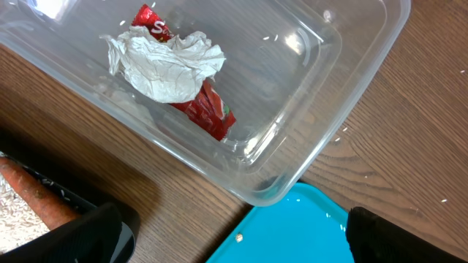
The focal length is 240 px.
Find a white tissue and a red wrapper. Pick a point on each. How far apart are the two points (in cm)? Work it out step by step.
White tissue: pixel (168, 68), depth ≈ 20.0 cm
Red wrapper: pixel (207, 110), depth ≈ 22.8 cm
Difference in the image plane ≈ 4.5 cm
Depth difference = 22.8 - 20.0 = 2.8 cm
Distance = sqrt(difference in the image plane^2 + depth difference^2) = sqrt(4.5^2 + 2.8^2) = 5.3 cm
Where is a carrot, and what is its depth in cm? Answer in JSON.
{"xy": [47, 205], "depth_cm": 22.8}
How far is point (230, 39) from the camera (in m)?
0.254
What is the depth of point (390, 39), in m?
0.160
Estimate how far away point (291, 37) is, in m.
0.259
